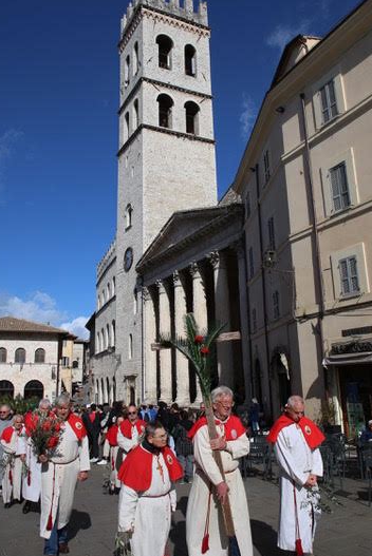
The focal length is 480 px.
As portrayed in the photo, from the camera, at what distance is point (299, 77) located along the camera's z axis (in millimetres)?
16752

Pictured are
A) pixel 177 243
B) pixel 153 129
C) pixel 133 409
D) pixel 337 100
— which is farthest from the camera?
pixel 153 129

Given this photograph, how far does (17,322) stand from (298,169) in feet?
132

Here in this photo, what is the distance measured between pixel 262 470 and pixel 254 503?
399 cm

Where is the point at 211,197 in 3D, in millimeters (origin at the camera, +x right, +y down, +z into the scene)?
(2245, -6973, 41532)

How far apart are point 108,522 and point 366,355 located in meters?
8.71

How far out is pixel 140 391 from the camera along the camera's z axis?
3714cm

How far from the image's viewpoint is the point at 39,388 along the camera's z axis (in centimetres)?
4841

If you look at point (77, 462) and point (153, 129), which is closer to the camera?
point (77, 462)

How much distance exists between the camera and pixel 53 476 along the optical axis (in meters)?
5.99

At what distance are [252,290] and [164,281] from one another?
1275cm

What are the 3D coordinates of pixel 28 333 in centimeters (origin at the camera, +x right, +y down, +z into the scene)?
(-1600, 566, 4867)

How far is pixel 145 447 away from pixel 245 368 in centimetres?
2048

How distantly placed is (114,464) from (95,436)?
21.2 ft

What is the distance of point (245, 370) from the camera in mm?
24591

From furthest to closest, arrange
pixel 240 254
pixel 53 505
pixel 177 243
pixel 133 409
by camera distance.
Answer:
pixel 177 243, pixel 240 254, pixel 133 409, pixel 53 505

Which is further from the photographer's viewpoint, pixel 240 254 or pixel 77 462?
pixel 240 254

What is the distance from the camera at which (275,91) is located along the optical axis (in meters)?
17.8

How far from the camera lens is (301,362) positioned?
16022 millimetres

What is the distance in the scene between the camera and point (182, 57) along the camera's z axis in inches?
1730

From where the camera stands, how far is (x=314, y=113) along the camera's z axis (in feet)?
53.5

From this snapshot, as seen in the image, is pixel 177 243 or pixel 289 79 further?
pixel 177 243

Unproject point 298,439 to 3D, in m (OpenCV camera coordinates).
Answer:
(1.27, 1.82, 5.46)
